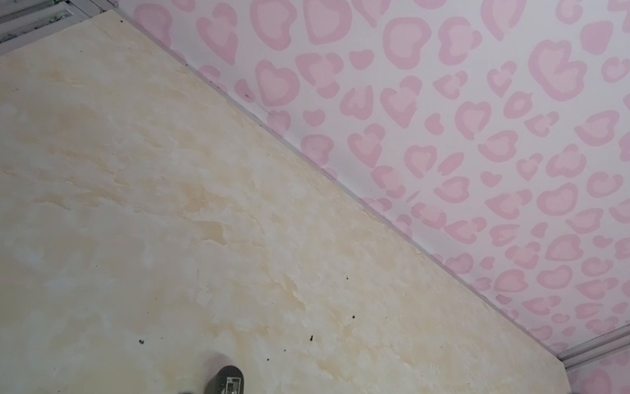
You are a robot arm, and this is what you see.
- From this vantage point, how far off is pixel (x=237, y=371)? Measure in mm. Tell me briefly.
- The z-distance from the camera to pixel (x=237, y=371) is 372 millimetres.
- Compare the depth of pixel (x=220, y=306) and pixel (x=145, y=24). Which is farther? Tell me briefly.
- Comparing how far pixel (x=220, y=306) and pixel (x=145, y=24) are from the camera, the farther is pixel (x=145, y=24).
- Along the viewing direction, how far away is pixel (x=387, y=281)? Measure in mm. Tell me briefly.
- In this image, the depth of pixel (x=387, y=281) is roughly 611 millimetres.
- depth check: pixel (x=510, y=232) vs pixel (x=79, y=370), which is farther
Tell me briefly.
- Between pixel (x=510, y=232) and pixel (x=79, y=370), the object deeper in the scene is pixel (x=510, y=232).
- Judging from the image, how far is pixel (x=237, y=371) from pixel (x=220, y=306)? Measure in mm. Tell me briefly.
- The direct distance between pixel (x=237, y=371) and pixel (x=220, y=306) works out to 78 millimetres.
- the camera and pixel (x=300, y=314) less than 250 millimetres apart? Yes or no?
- No.
